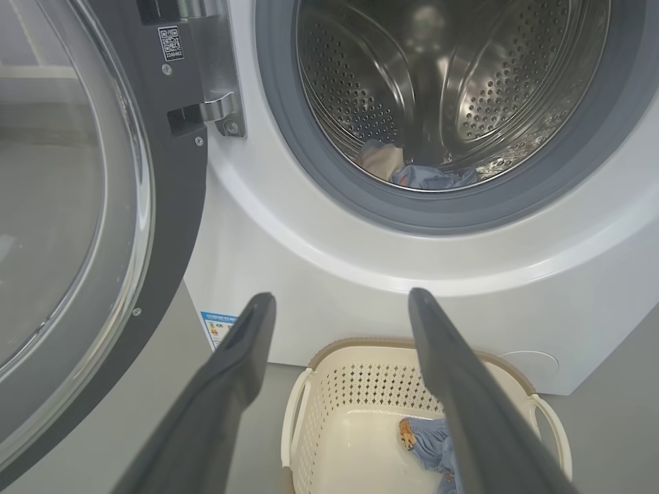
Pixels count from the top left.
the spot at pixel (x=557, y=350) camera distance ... 0.44 m.
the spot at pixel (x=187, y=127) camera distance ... 0.26 m.
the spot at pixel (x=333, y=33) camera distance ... 0.51 m.
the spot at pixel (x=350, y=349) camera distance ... 0.45 m.
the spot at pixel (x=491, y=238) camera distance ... 0.36 m.
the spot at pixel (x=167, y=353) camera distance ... 0.59 m.
